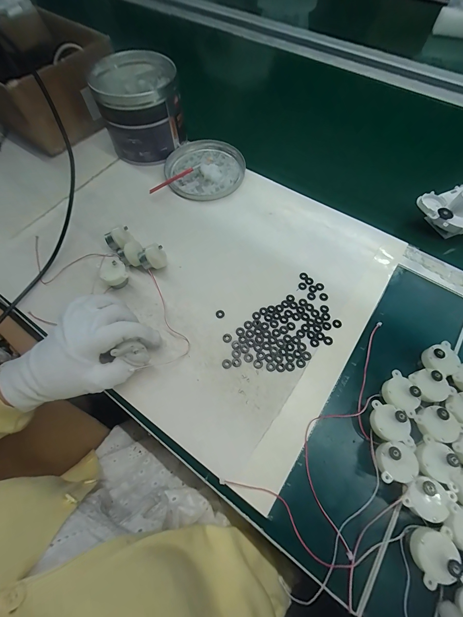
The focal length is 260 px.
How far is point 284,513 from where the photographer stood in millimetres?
241

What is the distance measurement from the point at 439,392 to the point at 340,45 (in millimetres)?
843

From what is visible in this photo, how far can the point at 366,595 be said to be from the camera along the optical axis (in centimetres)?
21.6

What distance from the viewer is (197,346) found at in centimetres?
30.9

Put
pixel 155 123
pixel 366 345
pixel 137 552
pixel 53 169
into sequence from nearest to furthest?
pixel 137 552, pixel 366 345, pixel 155 123, pixel 53 169

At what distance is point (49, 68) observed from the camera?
15.49 inches

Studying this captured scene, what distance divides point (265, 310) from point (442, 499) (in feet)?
0.768

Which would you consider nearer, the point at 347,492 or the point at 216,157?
the point at 347,492

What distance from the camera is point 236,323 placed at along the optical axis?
319mm

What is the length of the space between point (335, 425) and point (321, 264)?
0.203m

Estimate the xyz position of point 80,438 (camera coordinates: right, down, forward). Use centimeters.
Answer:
(-21.2, 18.2, 36.8)

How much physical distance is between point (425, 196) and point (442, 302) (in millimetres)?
150

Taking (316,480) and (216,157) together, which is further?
(216,157)

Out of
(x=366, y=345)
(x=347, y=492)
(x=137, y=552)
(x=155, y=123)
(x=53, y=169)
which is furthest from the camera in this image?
(x=53, y=169)

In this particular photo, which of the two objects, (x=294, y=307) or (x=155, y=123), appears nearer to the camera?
(x=294, y=307)

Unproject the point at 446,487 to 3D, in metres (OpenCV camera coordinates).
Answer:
(0.186, 0.155, 0.228)

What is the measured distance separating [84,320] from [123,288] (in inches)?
3.24

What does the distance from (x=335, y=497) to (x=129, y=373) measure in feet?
0.763

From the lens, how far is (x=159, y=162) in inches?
17.18

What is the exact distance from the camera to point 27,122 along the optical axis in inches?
17.30

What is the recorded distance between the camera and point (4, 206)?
1.339 feet

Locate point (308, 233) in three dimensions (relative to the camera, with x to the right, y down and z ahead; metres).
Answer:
(0.112, -0.109, 0.382)

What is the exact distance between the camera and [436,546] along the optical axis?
8.29 inches
